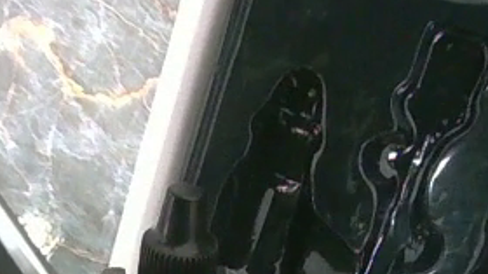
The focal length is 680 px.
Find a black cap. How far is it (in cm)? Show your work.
Pixel: (178, 259)
Opposite edges: (141, 241), (217, 253)
Apparent size = √((217 - 141)² + (253 - 241)²) = 77 px
Real size ≈ 1.5 cm
Depth = focal length · real size / apparent size = 680 · 1.5 / 77 = 13.2 cm
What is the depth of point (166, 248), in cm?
13.5
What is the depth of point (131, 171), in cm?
25.1
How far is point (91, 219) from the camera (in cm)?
26.2
